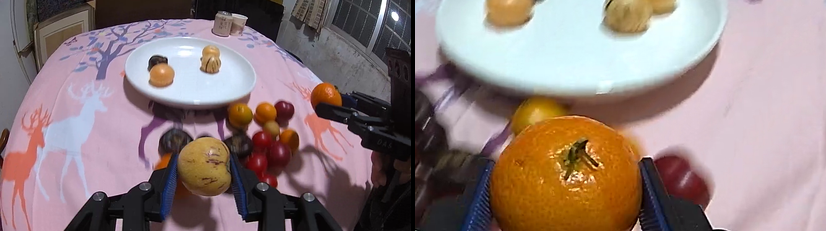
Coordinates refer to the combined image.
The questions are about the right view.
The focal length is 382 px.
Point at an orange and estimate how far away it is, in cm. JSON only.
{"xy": [565, 189], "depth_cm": 9.6}
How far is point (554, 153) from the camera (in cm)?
10.2
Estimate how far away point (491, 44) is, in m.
0.334
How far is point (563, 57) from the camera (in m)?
0.315
